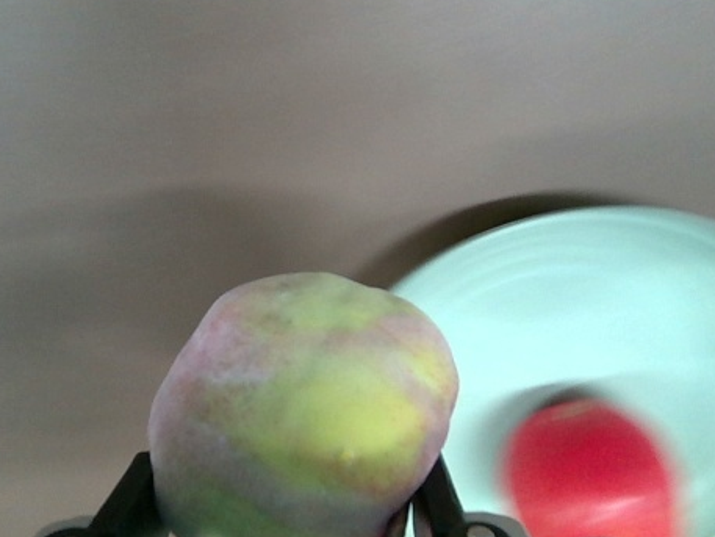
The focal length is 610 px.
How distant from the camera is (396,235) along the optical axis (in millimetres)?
262

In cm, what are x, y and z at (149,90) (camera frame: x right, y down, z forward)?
(-8.2, -7.0, 23.2)

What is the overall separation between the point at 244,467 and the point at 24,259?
197 mm

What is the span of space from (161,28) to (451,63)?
0.363ft

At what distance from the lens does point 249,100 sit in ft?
0.77

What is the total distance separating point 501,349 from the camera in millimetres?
282

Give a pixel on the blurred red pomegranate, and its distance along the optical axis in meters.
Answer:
[592,479], 0.254 meters

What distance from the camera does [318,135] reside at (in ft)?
0.80

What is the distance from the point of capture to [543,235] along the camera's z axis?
0.25m

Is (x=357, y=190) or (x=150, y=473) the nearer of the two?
(x=150, y=473)

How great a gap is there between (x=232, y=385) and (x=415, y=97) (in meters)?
0.15

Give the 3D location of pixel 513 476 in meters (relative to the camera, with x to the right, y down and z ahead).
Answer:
(0.068, 0.091, 0.269)

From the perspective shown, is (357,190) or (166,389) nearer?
(166,389)

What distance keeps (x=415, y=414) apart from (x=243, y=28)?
164mm

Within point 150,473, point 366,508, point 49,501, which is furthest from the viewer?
point 49,501

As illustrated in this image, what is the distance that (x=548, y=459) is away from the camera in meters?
0.26

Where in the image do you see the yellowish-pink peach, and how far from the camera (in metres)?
(302,437), 0.116 metres

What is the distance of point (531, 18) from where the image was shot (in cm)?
22.6

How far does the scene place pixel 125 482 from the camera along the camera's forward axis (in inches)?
5.38

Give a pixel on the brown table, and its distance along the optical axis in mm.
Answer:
(138, 80), 230 mm
